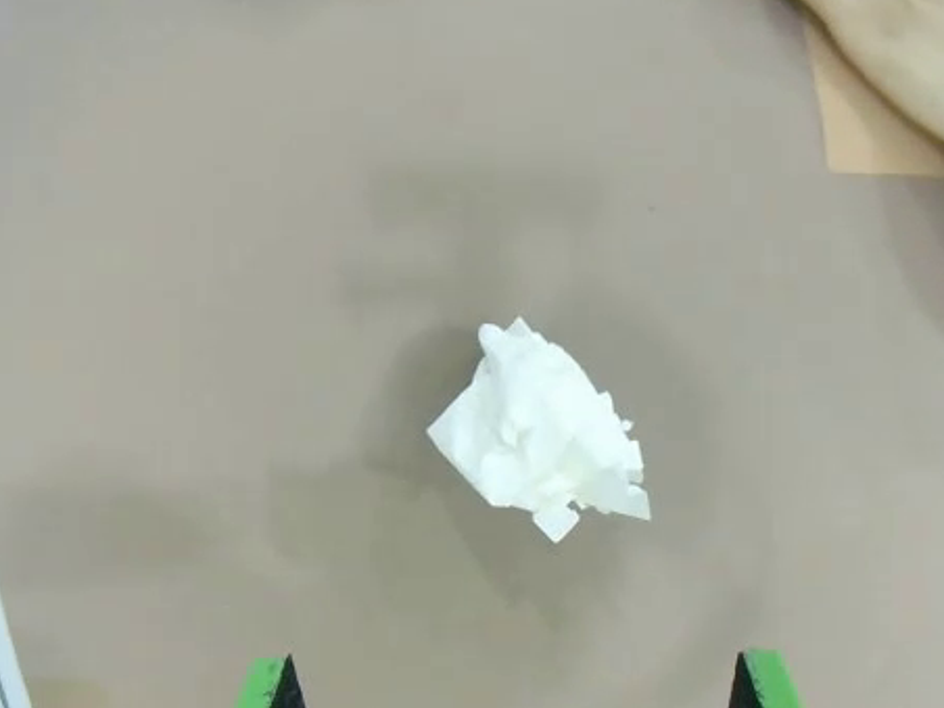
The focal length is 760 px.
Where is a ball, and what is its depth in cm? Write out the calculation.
Pixel: (535, 456)
Edge pixels: (486, 501), (595, 391)
Size in the image = √((595 - 486)² + (501 - 391)²) = 155 px
Physical size ≈ 4.6 cm
Distance from the camera = focal length × physical size / size in the image = 760 × 4.6 / 155 = 22.6 cm
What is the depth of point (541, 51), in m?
0.243
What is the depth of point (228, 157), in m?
0.239
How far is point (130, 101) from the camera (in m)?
0.231
